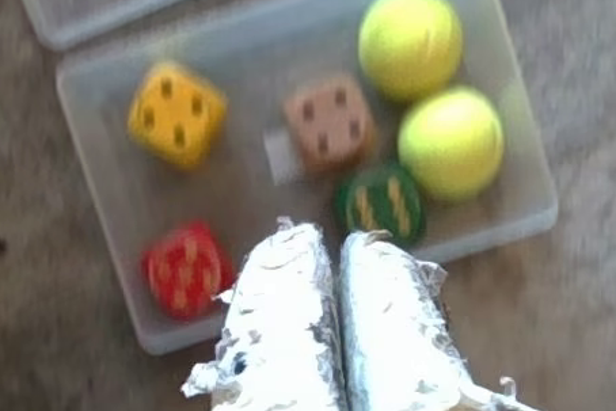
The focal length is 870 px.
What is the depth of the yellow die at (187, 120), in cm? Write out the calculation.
Real size ≈ 5.7 cm
Edge pixels: (136, 93), (216, 136)
Size in pixels = √((216 - 136)² + (136 - 93)²) = 91 px
Distance = focal length × real size / size in pixels = 870 × 5.7 / 91 = 54.5 cm
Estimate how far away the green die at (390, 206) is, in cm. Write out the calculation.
Real size ≈ 5.2 cm
Edge pixels: (340, 220), (420, 199)
Size in pixels = √((420 - 340)² + (220 - 199)²) = 83 px
Distance = focal length × real size / size in pixels = 870 × 5.2 / 83 = 54.5 cm
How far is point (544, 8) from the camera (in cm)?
59.3
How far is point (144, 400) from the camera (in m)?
0.618
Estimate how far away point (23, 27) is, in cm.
59.7
